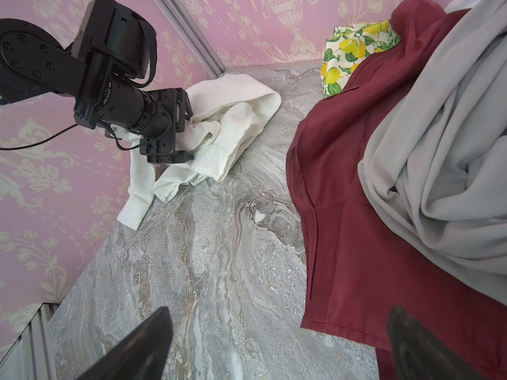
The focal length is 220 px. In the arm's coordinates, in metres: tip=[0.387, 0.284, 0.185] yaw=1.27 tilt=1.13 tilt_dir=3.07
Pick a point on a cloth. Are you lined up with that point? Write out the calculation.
Cloth: at (235, 104)
Going straight down, the gripper lands at: (343, 337)
Error right in the picture ≈ -0.138 m
Error up in the picture ≈ 0.369 m
Picture right, in the arm's axes = (cos(yaw), sin(yaw)) = (cos(1.27), sin(1.27)) = (0.296, 0.955)
Picture up, in the arm's axes = (-sin(yaw), cos(yaw)) = (-0.955, 0.296)
Move = error right × picture right + error up × picture up = -0.138 × (0.296, 0.955) + 0.369 × (-0.955, 0.296) = (-0.393, -0.023) m
Target = tip + move = (0.387, 0.284) + (-0.393, -0.023) = (-0.006, 0.261) m
Distance to move = √((-0.393)² + (-0.023)²) = 0.394 m
Lined up (within 0.02 m)? 0.394 ≥ 0.02, so no
